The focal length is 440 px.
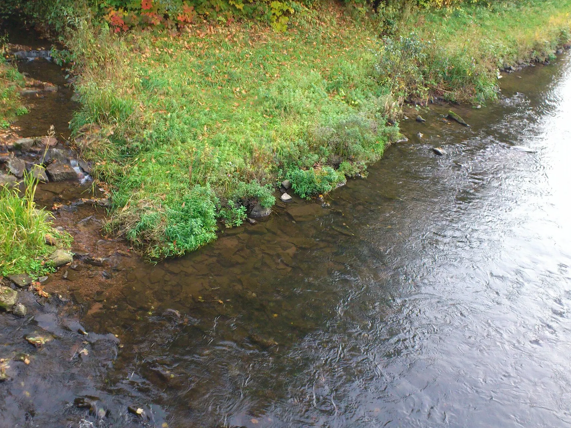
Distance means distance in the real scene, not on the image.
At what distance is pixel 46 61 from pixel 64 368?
32.0 feet

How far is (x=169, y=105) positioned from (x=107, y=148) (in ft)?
6.14

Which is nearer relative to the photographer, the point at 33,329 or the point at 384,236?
the point at 33,329

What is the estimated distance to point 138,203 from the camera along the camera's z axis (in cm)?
720

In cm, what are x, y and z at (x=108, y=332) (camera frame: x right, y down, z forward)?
(-222, 149, 539)

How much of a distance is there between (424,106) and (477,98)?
1.90 m

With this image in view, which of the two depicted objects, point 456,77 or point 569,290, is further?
point 456,77

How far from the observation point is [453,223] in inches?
327

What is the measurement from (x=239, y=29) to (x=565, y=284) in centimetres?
1085

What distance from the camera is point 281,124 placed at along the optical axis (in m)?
9.70

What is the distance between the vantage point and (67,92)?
1018 cm

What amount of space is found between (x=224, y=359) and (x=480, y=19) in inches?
731

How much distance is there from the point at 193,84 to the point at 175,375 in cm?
756

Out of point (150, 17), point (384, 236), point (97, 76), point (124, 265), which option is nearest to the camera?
point (124, 265)

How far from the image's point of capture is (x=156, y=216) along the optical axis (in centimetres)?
700

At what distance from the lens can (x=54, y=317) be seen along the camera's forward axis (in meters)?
5.43

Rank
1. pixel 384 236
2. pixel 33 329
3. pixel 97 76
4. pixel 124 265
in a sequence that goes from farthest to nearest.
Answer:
pixel 97 76, pixel 384 236, pixel 124 265, pixel 33 329

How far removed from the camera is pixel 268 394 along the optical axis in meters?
4.92

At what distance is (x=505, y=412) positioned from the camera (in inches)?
201

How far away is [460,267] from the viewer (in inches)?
285

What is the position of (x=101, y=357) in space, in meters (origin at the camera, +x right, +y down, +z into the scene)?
(-2.17, 1.70, 5.07)

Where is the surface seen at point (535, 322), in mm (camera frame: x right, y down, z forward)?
(3543, 1536, 6362)

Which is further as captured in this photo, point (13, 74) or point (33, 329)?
point (13, 74)
